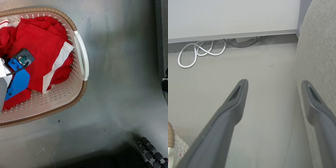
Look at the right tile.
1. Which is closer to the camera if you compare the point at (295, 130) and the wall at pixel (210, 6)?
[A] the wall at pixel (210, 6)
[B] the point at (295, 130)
B
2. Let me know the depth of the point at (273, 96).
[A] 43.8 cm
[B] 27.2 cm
A
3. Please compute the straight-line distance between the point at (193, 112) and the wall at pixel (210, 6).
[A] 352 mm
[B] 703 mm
A
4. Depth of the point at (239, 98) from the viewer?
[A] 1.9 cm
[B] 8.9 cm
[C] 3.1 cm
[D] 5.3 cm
B
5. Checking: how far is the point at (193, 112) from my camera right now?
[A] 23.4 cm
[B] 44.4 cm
B
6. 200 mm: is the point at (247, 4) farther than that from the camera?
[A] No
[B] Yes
B
